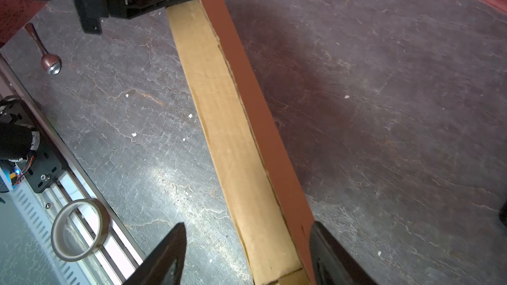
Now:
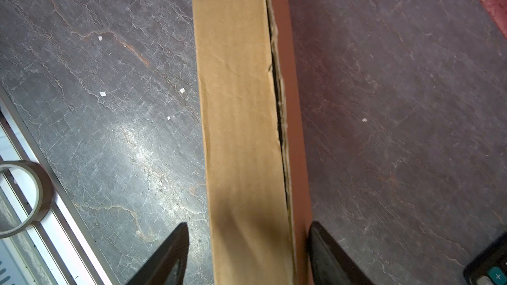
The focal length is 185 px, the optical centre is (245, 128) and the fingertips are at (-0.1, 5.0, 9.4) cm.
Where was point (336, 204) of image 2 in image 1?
[341, 177]
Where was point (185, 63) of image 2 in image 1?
[189, 95]
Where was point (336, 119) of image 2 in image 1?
[320, 103]
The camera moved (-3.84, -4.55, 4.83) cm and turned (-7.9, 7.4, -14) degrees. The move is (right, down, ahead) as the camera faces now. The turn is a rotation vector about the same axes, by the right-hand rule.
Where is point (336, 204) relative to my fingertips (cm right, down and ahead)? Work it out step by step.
In image 1: (341, 177)
Lens distortion: small
Without the rotation = (341, 177) rotated by (7.9, -7.4, 14) degrees = (300, 166)
Shift in y = 166 - 204 = -38 px
Pixels from centre = 166 - 128 = 38 px
Depth = (focal length * move down - pixels from centre * move ahead) / shift = (185 * (-4.55) - 38 * 4.83) / (-38) = (-841.75 - 183.54) / (-38) = -1025.29 / (-38) = 27.0 cm
Right of the camera: about 13.4 cm
Down from the camera: about 10.4 cm
Offset = (right, down, depth) - fingertips = (13.4, 10.4, 27.0) - (-0.1, 5.0, 9.4) = (13.5, 5.4, 17.6) cm
Between the fingers? no
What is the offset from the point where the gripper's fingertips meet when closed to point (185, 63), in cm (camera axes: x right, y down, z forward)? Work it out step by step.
In image 1: (189, 95)
Lens distortion: small, but non-square pixels can throw off triangulation
Estimated depth: about 28.2 cm
Right of the camera: about -9.1 cm
Down from the camera: about -9.4 cm
Offset = (right, down, depth) - fingertips = (-9.1, -9.4, 28.2) - (-0.1, 5.0, 9.4) = (-9.0, -14.4, 18.8) cm
Between the fingers? no
